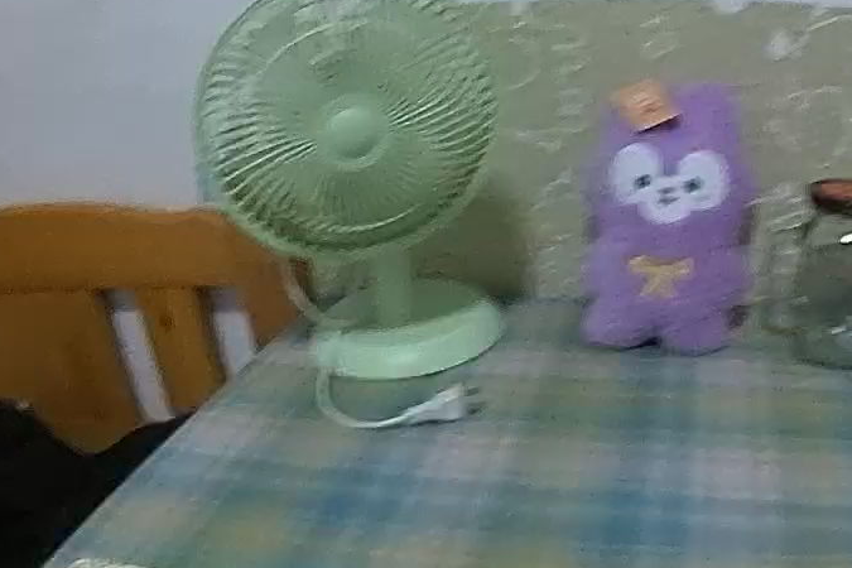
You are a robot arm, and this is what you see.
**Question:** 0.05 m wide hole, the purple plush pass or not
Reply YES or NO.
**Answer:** NO

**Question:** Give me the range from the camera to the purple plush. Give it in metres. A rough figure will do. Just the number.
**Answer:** 0.60

